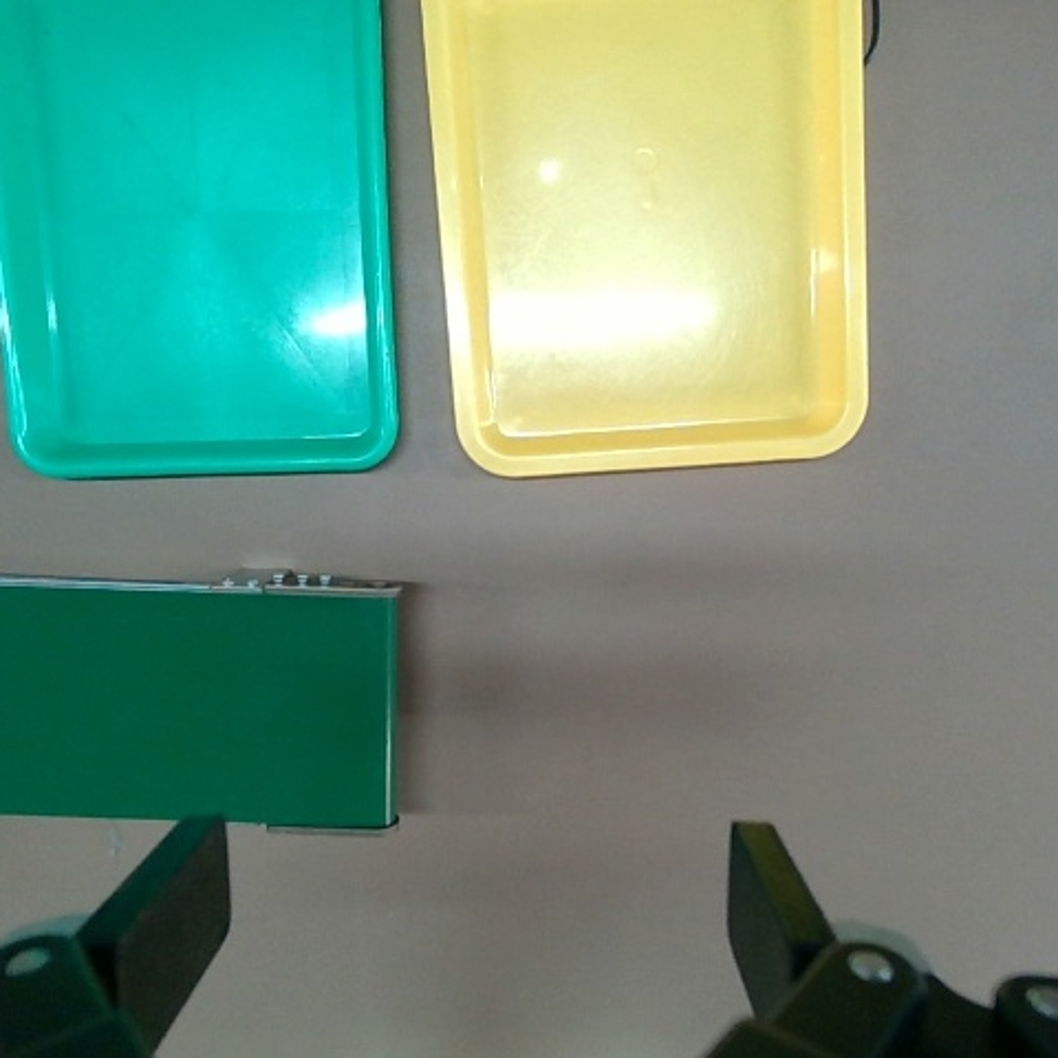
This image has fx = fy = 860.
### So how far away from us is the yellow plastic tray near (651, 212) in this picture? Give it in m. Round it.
0.55 m.

